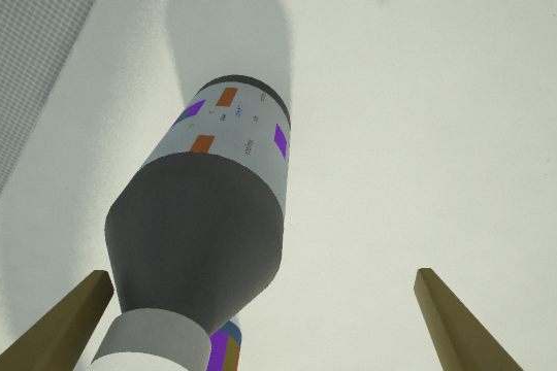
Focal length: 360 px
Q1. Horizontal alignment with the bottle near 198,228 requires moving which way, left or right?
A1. left

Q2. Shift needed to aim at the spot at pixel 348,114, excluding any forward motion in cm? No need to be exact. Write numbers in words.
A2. right: five centimetres, then up: zero centimetres

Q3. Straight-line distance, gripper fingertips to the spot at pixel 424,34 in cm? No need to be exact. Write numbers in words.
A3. seventeen centimetres

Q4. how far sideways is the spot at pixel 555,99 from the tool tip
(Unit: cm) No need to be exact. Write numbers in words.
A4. right: seventeen centimetres

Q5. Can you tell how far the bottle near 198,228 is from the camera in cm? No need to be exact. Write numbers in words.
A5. twelve centimetres

